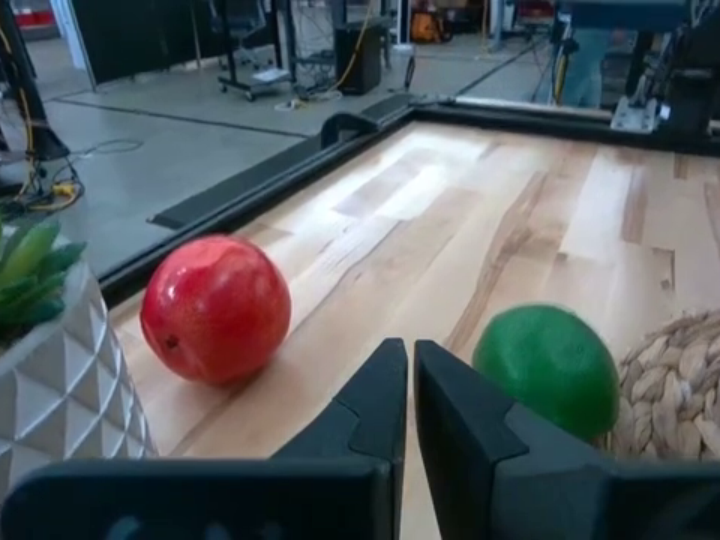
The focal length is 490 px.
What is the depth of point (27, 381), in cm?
14.5
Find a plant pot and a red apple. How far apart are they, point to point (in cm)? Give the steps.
Plant pot: pixel (47, 410), depth ≈ 15.4 cm
Red apple: pixel (216, 305), depth ≈ 24.7 cm
Gap in the image plane ≈ 3.8 cm
Depth gap = 24.7 − 15.4 = 9.3 cm
Distance = √(gap in the image plane² + depth gap²) = √(3.8² + 9.3²) = 10.0 cm
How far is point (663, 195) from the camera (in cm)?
50.5
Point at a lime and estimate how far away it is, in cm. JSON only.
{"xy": [543, 357], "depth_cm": 21.2}
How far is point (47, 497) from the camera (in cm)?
3.5
